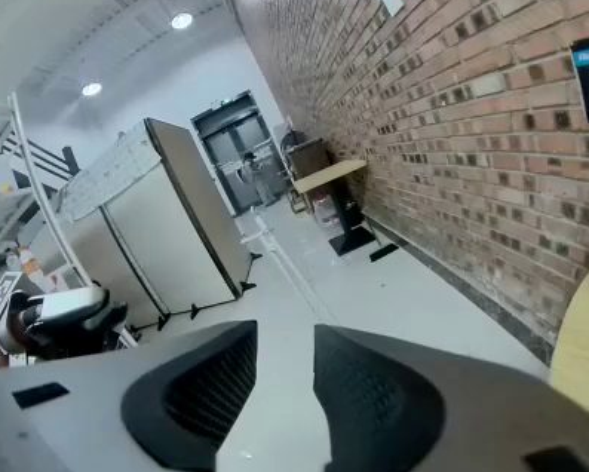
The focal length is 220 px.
the spot at x=106, y=45 distance from viewpoint = 3.2 meters
distance between the spot at x=129, y=177 and the spot at x=106, y=45 = 5.4 meters
line length the spot at x=278, y=380 to the spot at x=399, y=218 = 1.3 meters
depth reading for the spot at x=178, y=169 = 1.7 meters
viewer distance to the spot at x=399, y=218 = 1.5 meters
the spot at x=129, y=177 camera depth = 1.6 meters
camera range to the spot at x=291, y=305 = 1.6 meters
the spot at x=278, y=380 distance from lens = 1.1 meters
